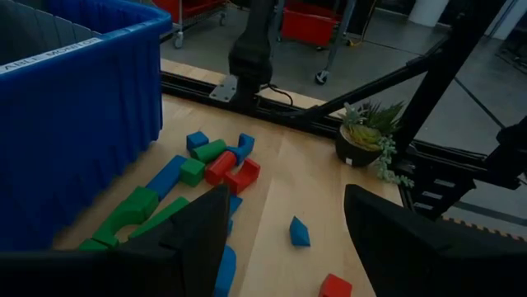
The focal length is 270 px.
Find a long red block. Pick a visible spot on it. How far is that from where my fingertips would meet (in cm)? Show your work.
Where the fingertips would meet: at (290, 197), depth: about 11.0 cm
Long red block: at (224, 163), depth: about 44.9 cm
Ahead = object depth - fingertip depth = 44.9 - 11.0 = 33.9 cm
Right of the fingertips: about -7.9 cm
Down from the fingertips: about 0.2 cm
Straight-line distance = sqrt(ahead^2 + right^2 + down^2) = sqrt(33.9^2 + (-7.9)^2 + 0.2^2) = 34.8 cm
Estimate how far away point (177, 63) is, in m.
0.771
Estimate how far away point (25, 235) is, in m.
0.248
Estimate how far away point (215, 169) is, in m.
0.433
